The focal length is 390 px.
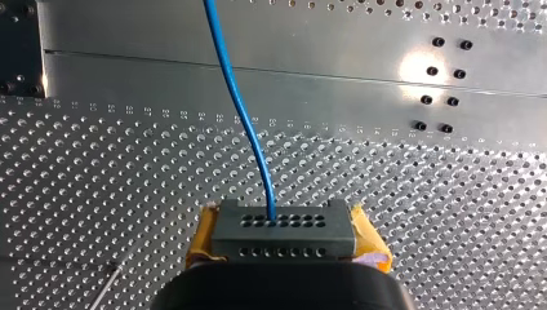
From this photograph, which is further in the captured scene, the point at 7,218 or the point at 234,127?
the point at 7,218

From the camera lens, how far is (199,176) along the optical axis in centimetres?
45.8

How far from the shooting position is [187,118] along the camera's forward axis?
43.6 centimetres

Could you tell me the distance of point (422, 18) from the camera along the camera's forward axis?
0.41m

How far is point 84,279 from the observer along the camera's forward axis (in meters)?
0.50

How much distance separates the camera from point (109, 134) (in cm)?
44.2

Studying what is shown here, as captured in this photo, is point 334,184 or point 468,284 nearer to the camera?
point 334,184

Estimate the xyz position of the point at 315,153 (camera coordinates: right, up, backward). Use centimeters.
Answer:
(4.7, 1.5, -44.9)

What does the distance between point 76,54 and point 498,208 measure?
51.4 cm

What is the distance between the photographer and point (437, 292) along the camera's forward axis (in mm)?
509

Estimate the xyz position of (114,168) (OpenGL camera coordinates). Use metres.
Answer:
(-0.188, -0.003, -0.454)

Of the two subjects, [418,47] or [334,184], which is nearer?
[418,47]

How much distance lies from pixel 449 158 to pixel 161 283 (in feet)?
1.27

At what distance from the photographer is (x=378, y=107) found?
0.43m

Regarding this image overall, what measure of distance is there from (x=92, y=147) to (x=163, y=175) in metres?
0.08

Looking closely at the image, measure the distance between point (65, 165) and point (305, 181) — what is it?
280mm

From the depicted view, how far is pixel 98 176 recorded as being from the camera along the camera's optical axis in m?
0.46
